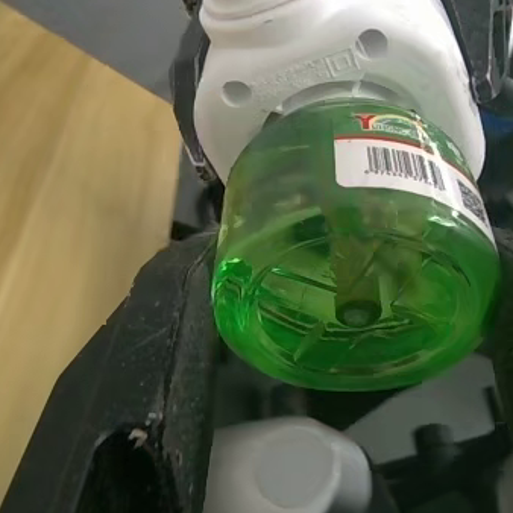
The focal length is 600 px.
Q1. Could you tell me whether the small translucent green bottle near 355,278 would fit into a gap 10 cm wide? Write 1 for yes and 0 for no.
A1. 1

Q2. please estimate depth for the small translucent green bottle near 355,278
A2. approximately 3 in

